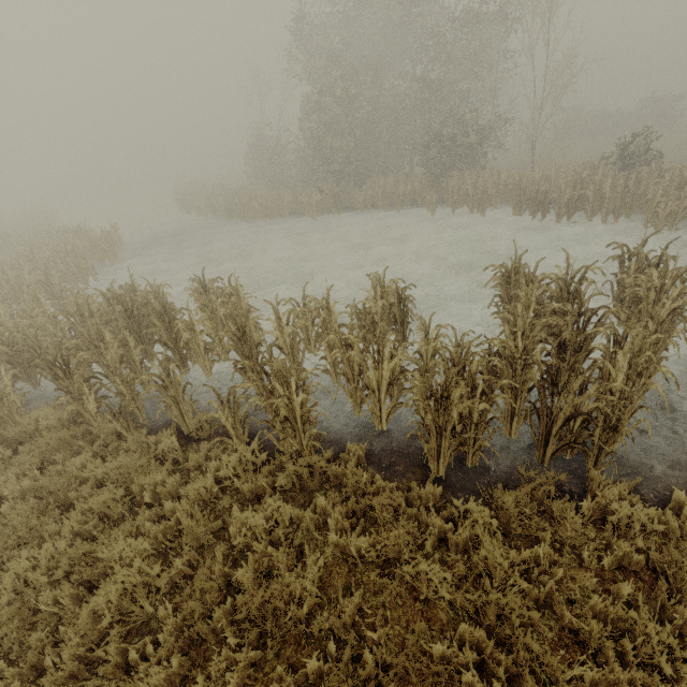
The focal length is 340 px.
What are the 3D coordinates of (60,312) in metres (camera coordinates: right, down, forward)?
(-6.69, -0.72, 8.12)

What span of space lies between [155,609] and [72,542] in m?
1.35

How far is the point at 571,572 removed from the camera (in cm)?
366

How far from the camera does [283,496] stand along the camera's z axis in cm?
491

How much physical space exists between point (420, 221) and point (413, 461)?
1527cm

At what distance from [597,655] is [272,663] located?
9.88 ft

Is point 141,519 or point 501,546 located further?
point 141,519

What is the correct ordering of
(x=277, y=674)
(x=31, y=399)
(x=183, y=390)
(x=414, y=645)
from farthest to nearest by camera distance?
(x=31, y=399)
(x=183, y=390)
(x=414, y=645)
(x=277, y=674)

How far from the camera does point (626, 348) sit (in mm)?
4691

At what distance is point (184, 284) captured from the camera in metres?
14.2

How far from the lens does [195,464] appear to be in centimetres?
555

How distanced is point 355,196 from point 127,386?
58.6 feet

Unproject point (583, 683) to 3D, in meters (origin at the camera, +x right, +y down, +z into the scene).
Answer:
(1.98, 2.80, 2.83)

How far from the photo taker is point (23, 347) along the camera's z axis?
24.9 ft

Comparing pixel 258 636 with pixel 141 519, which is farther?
pixel 141 519

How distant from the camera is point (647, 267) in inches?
257

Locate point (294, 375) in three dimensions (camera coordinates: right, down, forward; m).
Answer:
(-1.01, 0.66, 7.11)

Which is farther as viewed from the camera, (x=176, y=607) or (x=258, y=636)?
(x=176, y=607)

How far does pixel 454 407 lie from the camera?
4273 mm

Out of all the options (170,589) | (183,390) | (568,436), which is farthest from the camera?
(183,390)

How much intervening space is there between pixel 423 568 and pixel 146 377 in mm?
4830

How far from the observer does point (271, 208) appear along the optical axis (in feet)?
74.3
